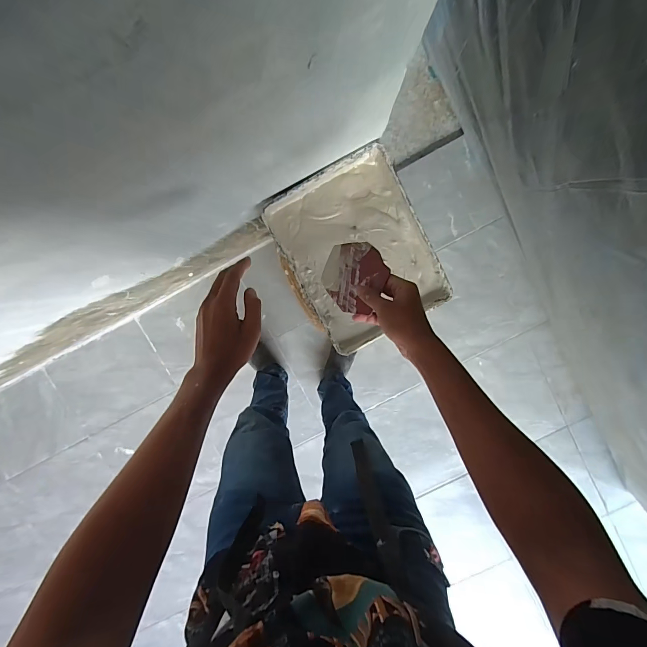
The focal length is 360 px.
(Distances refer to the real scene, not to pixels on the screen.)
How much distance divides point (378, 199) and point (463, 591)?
124.7 cm

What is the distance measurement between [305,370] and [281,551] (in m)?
0.851

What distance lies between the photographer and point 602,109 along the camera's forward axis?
427 millimetres

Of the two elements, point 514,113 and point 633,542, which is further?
point 633,542

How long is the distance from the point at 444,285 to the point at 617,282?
28.4cm

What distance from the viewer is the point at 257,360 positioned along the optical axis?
1.255 meters

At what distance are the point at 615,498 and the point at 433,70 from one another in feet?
5.225

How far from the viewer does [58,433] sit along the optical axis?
128.1 centimetres

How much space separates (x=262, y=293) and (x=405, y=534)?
907mm

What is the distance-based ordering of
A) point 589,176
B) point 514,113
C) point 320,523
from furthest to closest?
point 514,113 > point 589,176 > point 320,523

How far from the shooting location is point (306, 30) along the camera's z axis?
0.937 feet

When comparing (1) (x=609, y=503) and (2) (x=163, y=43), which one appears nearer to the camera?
(2) (x=163, y=43)

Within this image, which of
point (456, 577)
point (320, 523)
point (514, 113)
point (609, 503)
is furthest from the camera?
point (609, 503)

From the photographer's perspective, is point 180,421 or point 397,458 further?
point 397,458

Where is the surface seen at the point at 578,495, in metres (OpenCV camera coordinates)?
(0.236, 0.159, 0.330)

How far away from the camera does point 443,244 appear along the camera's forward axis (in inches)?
48.36

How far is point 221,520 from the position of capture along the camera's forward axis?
0.568 meters

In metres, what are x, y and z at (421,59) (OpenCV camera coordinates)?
(0.311, -0.838, 1.131)

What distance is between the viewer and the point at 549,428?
4.331 ft

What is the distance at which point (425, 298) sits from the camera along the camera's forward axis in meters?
0.771

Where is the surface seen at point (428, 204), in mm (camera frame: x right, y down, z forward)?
(356, -401, 1204)

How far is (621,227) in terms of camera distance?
0.480m

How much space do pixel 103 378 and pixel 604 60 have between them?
1.502 m
